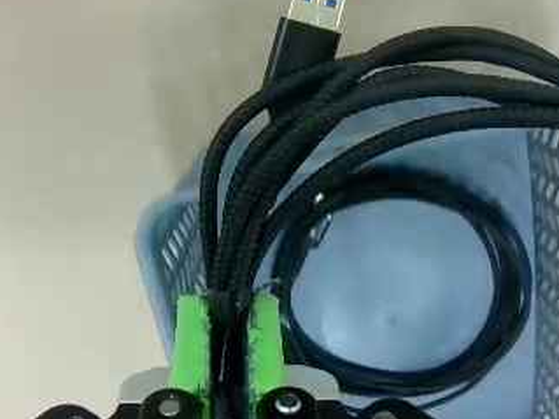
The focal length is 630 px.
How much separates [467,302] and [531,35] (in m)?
0.174

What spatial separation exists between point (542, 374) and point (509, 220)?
118 millimetres

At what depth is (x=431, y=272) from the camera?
0.396m

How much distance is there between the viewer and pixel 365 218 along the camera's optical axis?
1.252ft

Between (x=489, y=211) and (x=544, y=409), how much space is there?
159mm

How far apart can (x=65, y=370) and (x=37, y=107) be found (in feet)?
0.614

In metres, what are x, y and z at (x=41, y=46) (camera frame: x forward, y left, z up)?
(0.341, 0.138, 0.094)

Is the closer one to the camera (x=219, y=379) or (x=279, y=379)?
(x=279, y=379)

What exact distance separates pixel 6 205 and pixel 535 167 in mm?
328

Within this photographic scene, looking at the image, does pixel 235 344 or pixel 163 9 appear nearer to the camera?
pixel 235 344

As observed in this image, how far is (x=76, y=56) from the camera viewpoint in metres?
0.344

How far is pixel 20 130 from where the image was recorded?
35.8cm

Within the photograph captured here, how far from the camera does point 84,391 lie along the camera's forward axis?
0.426m

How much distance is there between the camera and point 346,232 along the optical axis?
15.13 inches

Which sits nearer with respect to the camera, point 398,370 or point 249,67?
point 249,67

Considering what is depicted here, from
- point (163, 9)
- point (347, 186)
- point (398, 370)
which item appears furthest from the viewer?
point (398, 370)

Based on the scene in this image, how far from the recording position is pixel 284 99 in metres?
0.146

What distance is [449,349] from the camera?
418 mm

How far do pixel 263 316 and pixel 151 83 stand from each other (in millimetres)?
242

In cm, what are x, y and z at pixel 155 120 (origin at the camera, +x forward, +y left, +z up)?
(35.9, 7.2, 5.1)

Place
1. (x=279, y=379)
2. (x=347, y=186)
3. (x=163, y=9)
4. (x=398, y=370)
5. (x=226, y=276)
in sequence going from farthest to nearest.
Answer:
1. (x=398, y=370)
2. (x=347, y=186)
3. (x=163, y=9)
4. (x=226, y=276)
5. (x=279, y=379)

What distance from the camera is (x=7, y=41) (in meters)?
0.339

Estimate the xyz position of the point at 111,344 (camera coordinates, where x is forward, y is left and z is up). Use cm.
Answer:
(41.2, 11.2, -9.2)
